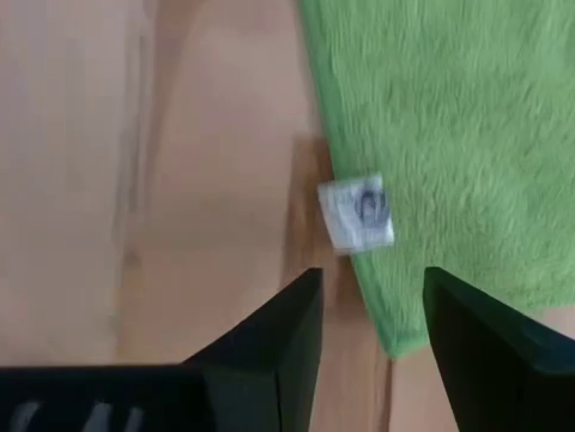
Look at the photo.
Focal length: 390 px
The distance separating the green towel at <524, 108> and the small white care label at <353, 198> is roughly 0.06 m.
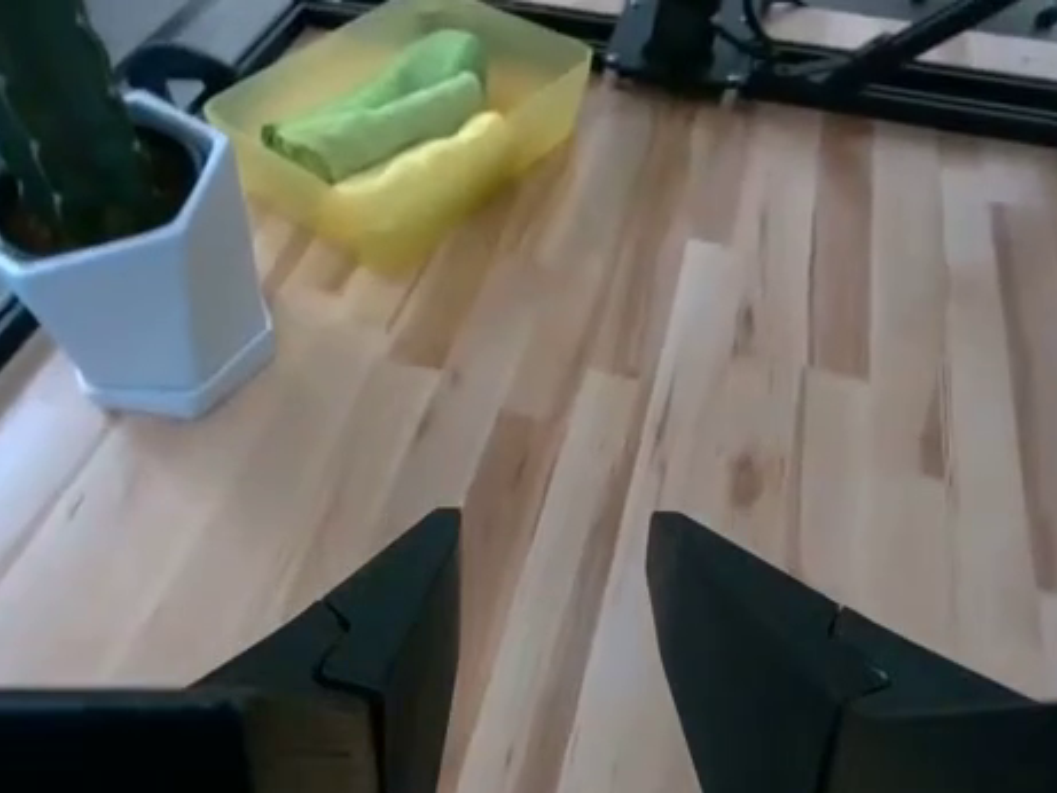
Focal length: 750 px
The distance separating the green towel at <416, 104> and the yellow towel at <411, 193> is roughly 0.09 m.
